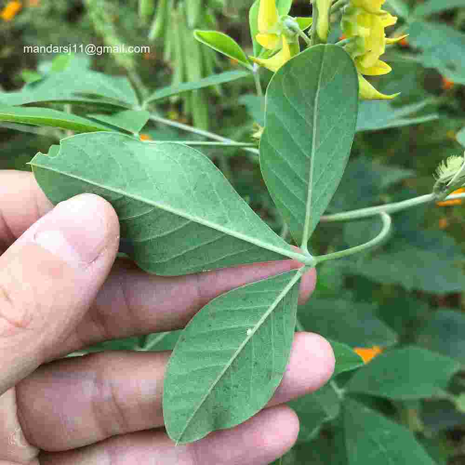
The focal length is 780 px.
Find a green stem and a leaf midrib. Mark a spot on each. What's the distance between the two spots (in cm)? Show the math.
Green stem: at (198, 131), depth ≈ 24.2 cm
Leaf midrib: at (184, 214), depth ≈ 20.3 cm
Difference in the image plane ≈ 2.7 cm
Depth difference = 24.2 − 20.3 = 3.9 cm
Straight-line distance = √(difference in the image plane² + depth difference²) = √(2.7² + 3.9²) = 4.7 cm
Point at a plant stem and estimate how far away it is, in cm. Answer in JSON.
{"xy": [202, 143], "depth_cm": 22.3}
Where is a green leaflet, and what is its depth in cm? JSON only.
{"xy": [162, 202], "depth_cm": 20.2}
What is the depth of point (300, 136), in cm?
19.4
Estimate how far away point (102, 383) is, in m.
0.257
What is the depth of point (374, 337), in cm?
30.4
